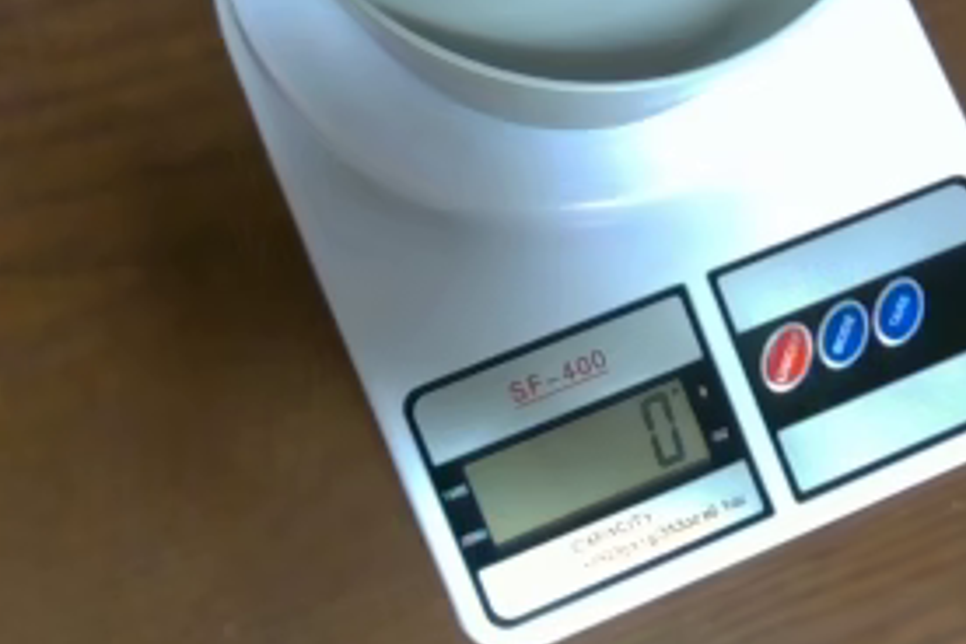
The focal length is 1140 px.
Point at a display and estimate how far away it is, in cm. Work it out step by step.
Pixel: (635, 442)
Edges: (481, 504), (696, 417)
Span in the image = sqrt((696 - 481)**2 + (504 - 417)**2) = 232 px
Physical span ~ 5.1 cm
Depth = focal length * physical span / span in the image = 1140 * 5.1 / 232 = 25.1 cm
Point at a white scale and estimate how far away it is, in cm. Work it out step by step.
Pixel: (687, 316)
Edges: (313, 264), (916, 19)
Span in the image = sqrt((916 - 313)**2 + (264 - 19)**2) = 651 px
Physical span ~ 15.0 cm
Depth = focal length * physical span / span in the image = 1140 * 15.0 / 651 = 26.3 cm
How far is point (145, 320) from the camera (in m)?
0.262
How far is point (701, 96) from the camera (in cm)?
21.7
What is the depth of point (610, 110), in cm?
21.2
